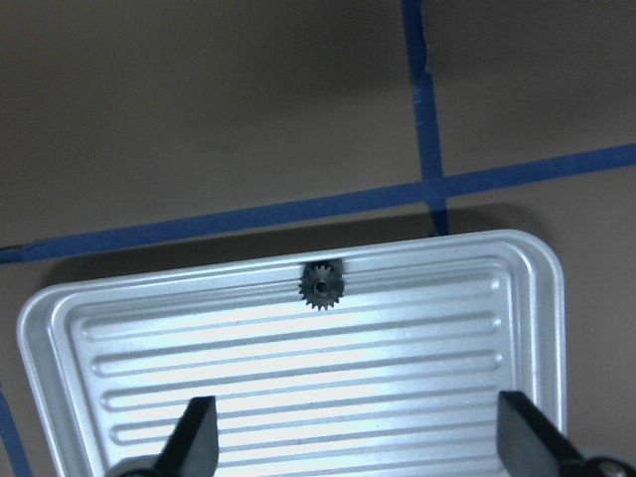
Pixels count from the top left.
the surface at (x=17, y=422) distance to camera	9.5 inches
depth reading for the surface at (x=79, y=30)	7.9 inches
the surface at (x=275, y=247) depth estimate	8.6 inches
